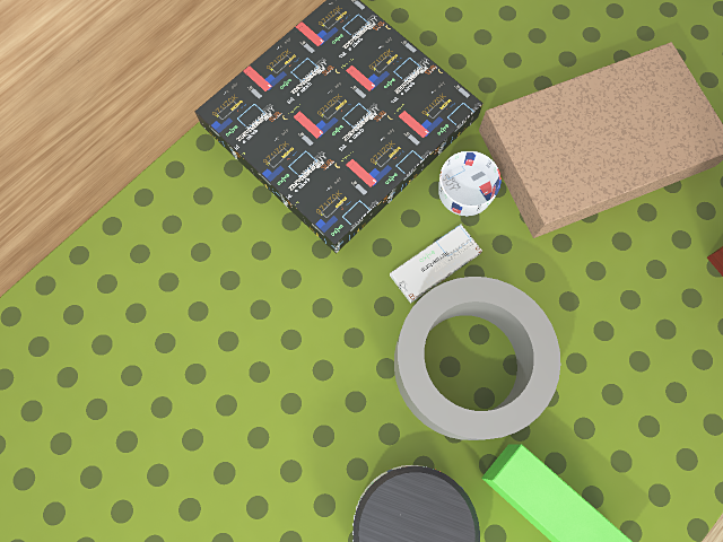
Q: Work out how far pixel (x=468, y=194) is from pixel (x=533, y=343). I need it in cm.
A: 14
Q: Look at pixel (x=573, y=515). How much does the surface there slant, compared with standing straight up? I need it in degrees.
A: 90
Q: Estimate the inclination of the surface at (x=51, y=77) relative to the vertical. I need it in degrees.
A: 0
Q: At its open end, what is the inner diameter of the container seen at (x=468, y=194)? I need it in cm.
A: 5
